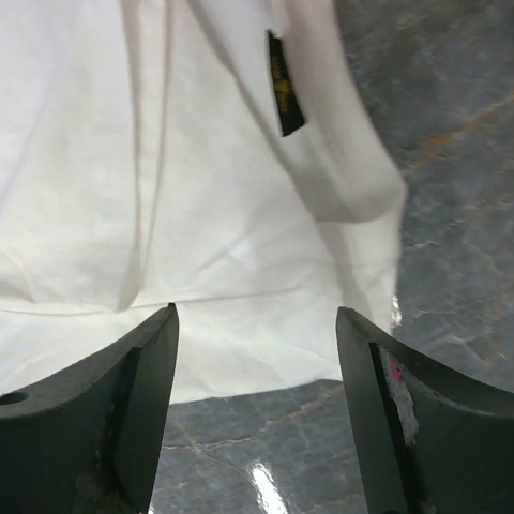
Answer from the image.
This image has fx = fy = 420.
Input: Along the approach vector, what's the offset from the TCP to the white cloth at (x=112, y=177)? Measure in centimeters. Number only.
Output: 8.6
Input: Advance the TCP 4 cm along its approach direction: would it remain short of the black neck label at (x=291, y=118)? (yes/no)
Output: yes
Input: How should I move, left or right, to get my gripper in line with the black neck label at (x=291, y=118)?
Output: right
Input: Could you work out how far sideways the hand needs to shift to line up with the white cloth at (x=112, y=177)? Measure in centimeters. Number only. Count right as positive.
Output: -7.3
